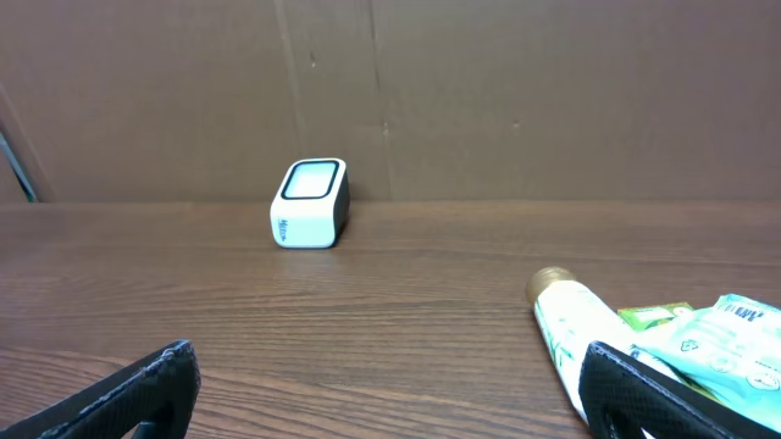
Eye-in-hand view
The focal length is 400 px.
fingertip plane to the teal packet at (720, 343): 114 mm.
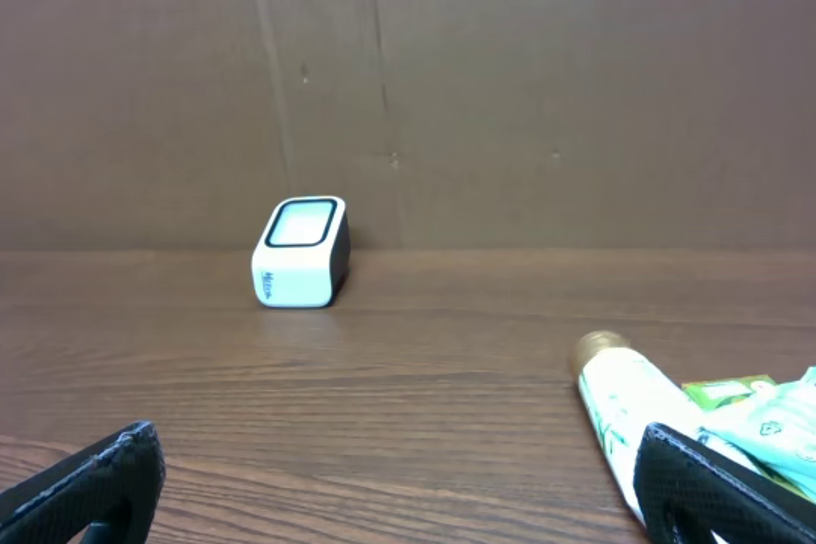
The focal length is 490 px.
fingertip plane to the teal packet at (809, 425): 114 mm.
